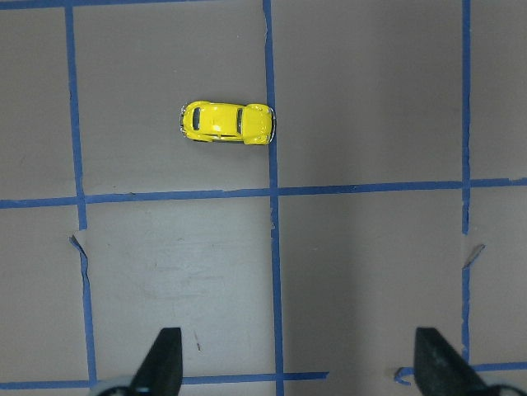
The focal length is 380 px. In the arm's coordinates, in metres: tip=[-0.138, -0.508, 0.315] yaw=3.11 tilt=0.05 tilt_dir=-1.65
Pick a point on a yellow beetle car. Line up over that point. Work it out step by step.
Yellow beetle car: pixel (206, 121)
Spot straight below the gripper: (275, 229)
Gap right in the picture ~ -0.080 m
Gap up in the picture ~ 0.131 m
Picture right, in the arm's axes = (cos(yaw), sin(yaw)) = (cos(3.11), sin(3.11)) = (-1.000, 0.032)
Picture up, in the arm's axes = (-sin(yaw), cos(yaw)) = (-0.032, -1.000)
Move = gap right * picture right + gap up * picture up = -0.080 * (-1.000, 0.032) + 0.131 * (-0.032, -1.000) = (0.076, -0.134) m
Goal = tip + move = (-0.138, -0.508) + (0.076, -0.134) = (-0.062, -0.642) m
Distance to move = sqrt(0.076**2 + (-0.134)**2) = 0.154 m
Lined up before the move (within 0.02 m)? 0.154 >= 0.02, so no
